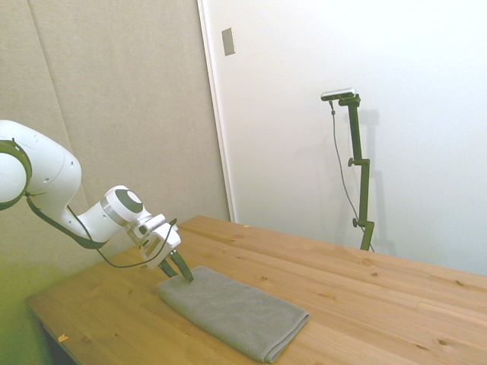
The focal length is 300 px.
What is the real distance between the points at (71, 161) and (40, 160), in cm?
6.8
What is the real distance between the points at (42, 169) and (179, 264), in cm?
42.9
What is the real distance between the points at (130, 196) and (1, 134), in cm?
34.8
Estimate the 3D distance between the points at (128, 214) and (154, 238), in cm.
10.8
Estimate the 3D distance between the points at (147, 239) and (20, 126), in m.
0.44
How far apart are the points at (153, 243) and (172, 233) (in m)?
0.09
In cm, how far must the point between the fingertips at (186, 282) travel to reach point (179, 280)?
3.9
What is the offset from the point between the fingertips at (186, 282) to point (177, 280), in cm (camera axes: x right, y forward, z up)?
-3.2, 2.5, -0.4
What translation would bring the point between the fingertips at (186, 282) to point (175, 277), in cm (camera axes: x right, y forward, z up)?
-3.9, 2.7, 0.7
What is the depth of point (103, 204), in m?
0.77
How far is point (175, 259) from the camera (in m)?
0.83
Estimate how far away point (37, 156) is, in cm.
52.5
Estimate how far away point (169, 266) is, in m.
0.91
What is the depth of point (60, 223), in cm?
67.8
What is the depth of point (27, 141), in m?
0.51
